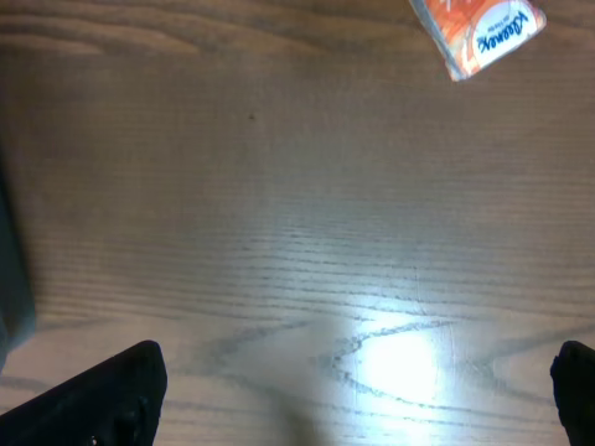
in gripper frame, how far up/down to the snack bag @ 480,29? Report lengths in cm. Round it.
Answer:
up 7
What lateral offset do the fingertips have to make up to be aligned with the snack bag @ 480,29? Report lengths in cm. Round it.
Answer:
right 7
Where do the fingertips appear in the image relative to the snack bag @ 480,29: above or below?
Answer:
below
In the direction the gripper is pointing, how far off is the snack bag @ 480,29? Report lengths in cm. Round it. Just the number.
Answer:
16
